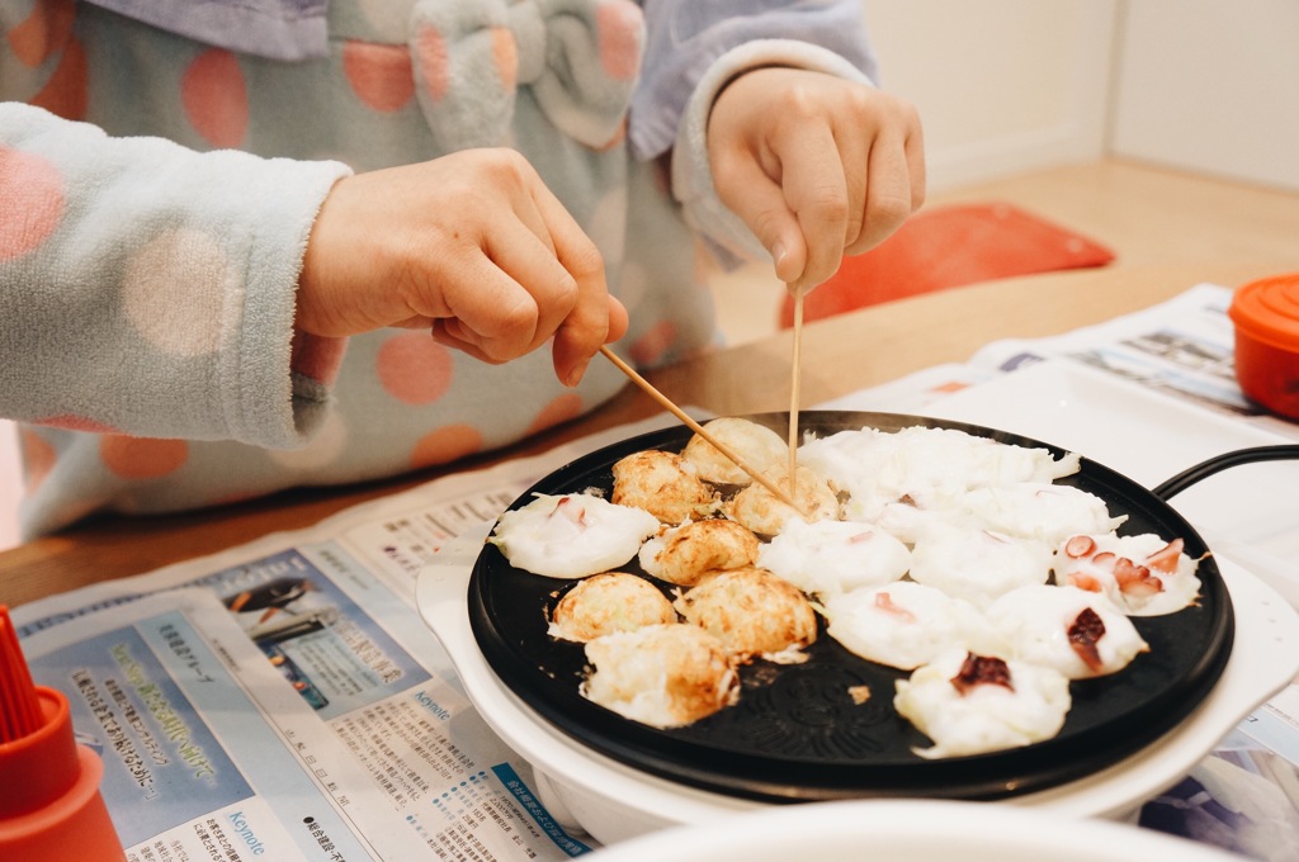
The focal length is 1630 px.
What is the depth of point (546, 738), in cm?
48.8
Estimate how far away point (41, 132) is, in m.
0.57
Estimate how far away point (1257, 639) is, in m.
0.51
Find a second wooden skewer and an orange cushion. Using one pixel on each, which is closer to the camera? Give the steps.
Second wooden skewer: pixel (796, 393), depth ≈ 62.2 cm
Orange cushion: pixel (949, 256), depth ≈ 117.7 cm
Depths: 62.2 < 117.7
Closer: second wooden skewer
